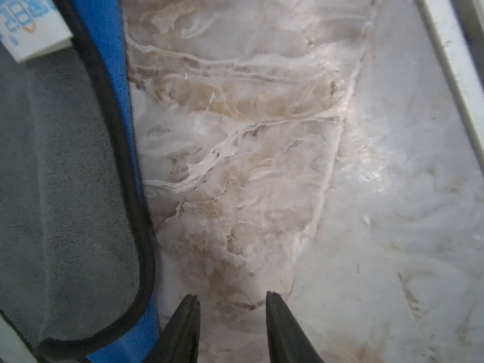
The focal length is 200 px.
> How deep is the blue cloth at (99, 13) relative to the fingertips, in the gripper's pointing direction?
That'd be 3.2 in.
> I need the distance between the fingertips and the white label.
About 6.1 in from the white label.
> Do the fingers need to come up or go down in the wrist cam's view to aim at the blue cloth at (99, 13)?
Up, in its own frame.
> Work out how far left or right the blue cloth at (99, 13) is from the claw.
3.0 in left, approximately.
